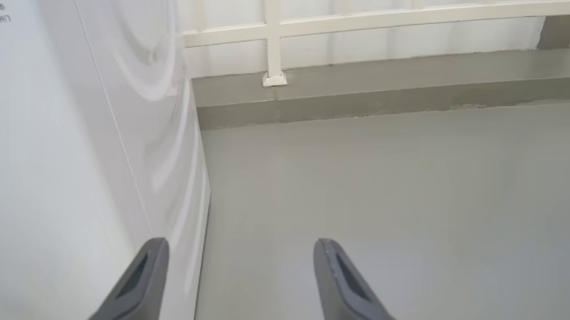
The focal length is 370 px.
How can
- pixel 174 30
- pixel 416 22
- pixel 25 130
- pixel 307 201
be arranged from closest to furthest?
pixel 25 130, pixel 174 30, pixel 307 201, pixel 416 22

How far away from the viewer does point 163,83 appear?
443 mm

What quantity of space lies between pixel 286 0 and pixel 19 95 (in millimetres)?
899

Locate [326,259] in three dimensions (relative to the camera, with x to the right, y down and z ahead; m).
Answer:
(0.011, 0.026, 0.099)

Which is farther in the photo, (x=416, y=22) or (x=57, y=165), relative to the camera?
(x=416, y=22)

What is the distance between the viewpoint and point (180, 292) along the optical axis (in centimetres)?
43.2

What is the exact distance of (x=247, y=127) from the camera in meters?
1.047

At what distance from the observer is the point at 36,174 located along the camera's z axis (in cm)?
24.5

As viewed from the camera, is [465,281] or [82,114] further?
[465,281]

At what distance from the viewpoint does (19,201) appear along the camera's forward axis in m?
0.256

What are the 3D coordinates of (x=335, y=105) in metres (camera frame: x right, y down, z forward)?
(0.131, -0.144, 1.043)

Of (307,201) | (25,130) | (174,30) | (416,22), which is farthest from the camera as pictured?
(416,22)

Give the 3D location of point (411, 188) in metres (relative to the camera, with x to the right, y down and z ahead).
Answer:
(0.247, 0.059, 0.779)

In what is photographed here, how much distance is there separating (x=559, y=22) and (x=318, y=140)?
808mm

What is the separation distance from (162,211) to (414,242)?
440 millimetres

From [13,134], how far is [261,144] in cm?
74.0

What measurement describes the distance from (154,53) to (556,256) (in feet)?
2.134

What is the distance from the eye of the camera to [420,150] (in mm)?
900

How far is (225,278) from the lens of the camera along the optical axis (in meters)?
0.579

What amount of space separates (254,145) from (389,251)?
0.455 meters

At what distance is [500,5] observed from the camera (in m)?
1.042

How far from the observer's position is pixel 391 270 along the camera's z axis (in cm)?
59.4
